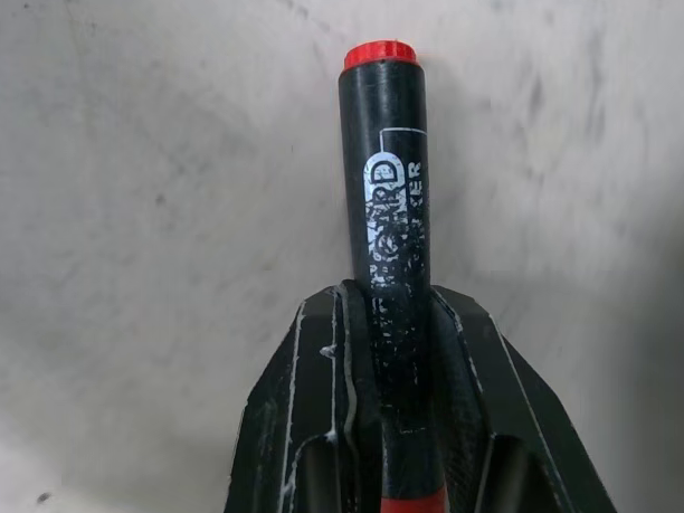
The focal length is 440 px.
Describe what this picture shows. A black gripper holds a worn black marker with a red end above a pale, smudged surface.
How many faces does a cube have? Six
If I'm looking through this camera, how far away is the spot at <140, 301> in m? Number only. 0.099
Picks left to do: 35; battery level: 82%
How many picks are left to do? 35 picks
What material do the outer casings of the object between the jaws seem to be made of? The casing seems to be made of plastic.
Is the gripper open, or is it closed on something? The gripper is closed on an object held between its fingers.
